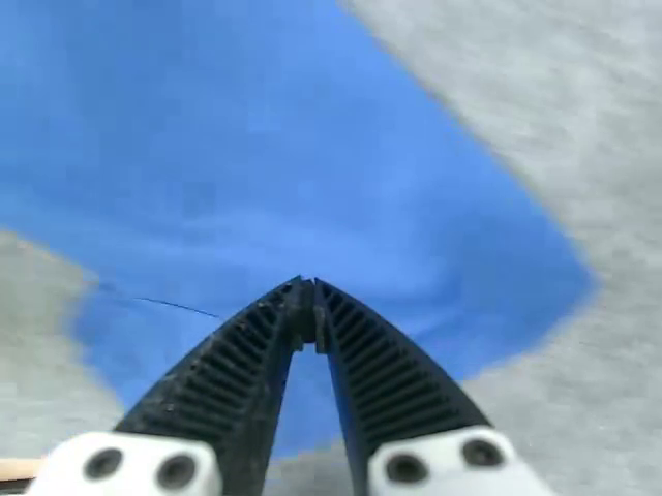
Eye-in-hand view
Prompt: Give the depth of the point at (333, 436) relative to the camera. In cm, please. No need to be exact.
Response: 25 centimeters

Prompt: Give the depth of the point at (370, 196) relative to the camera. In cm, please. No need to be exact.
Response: 20 centimeters

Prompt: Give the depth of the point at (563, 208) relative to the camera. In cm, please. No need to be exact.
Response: 20 centimeters

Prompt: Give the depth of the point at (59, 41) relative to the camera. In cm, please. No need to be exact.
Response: 18 centimeters

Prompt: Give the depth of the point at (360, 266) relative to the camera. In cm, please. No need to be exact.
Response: 21 centimeters

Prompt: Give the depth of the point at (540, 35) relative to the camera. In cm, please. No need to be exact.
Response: 18 centimeters

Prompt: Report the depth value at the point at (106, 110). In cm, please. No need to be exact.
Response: 19 centimeters

